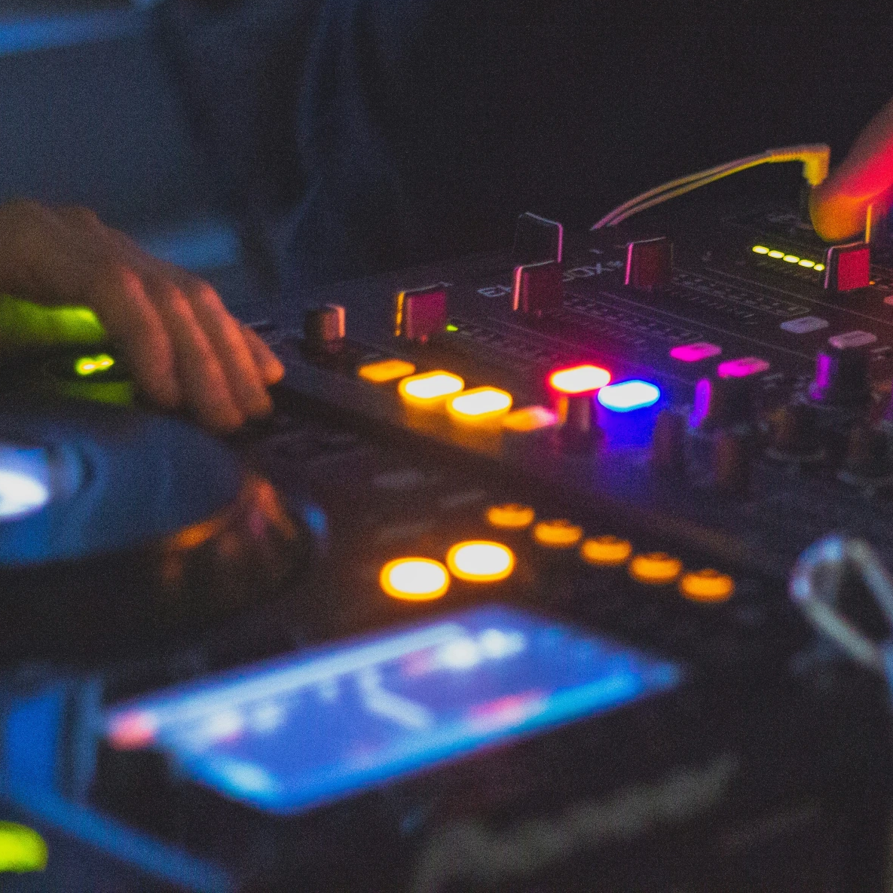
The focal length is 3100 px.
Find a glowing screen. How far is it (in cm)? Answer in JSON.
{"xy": [383, 707], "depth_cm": 77.3}
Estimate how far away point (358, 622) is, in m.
0.811
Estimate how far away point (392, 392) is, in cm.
95.4
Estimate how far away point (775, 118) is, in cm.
136.7
